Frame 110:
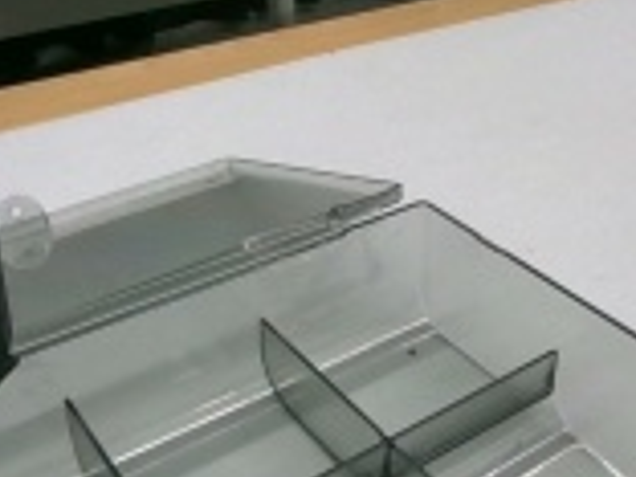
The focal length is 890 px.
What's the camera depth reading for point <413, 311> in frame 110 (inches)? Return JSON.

{"answer_in": 11.6}

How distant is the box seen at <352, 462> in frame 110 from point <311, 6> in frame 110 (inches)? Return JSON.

{"answer_in": 92.4}

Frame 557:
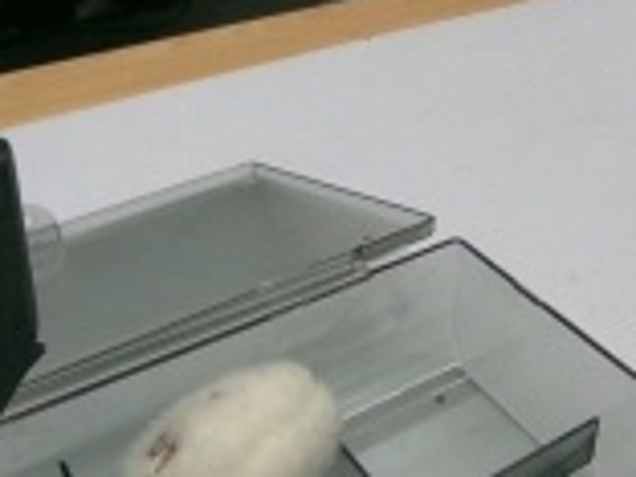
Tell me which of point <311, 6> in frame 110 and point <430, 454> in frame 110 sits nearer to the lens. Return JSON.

{"answer": "point <430, 454> in frame 110"}

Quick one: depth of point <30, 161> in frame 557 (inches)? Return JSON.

{"answer_in": 15.1}

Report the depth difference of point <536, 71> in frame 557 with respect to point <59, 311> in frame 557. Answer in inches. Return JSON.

{"answer_in": 6.0}

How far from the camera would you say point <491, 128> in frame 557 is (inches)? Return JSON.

{"answer_in": 15.8}

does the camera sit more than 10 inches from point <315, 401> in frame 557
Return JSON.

{"answer": false}

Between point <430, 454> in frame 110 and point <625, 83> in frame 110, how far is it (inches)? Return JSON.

{"answer_in": 12.4}

